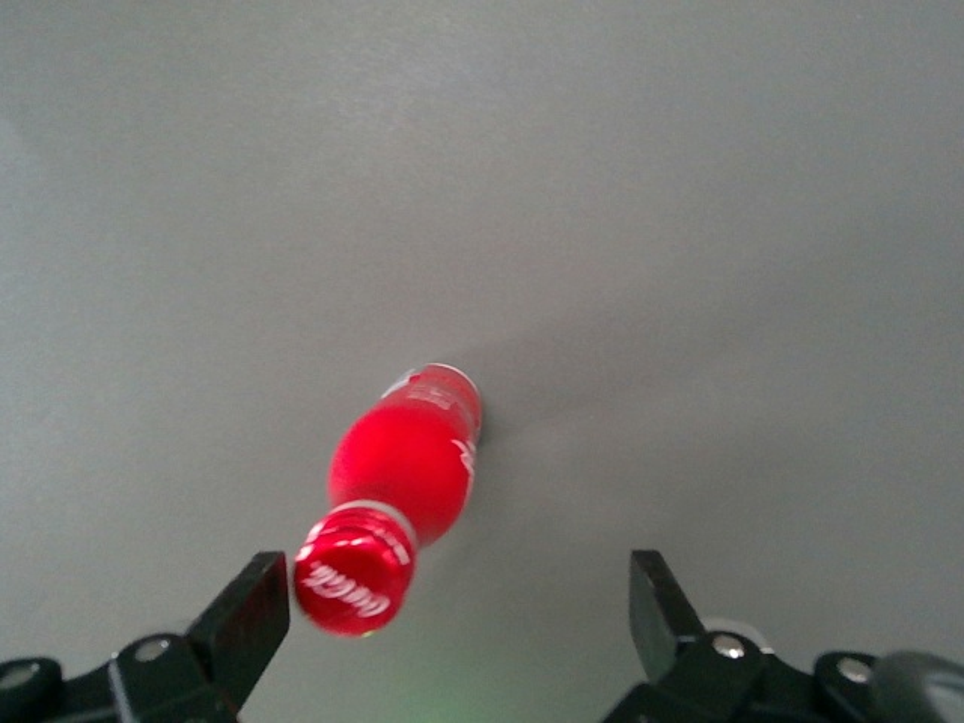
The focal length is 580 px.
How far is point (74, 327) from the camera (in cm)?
31.8
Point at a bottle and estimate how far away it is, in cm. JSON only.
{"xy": [402, 463], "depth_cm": 17.3}
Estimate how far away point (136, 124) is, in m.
0.302
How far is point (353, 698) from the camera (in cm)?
35.1
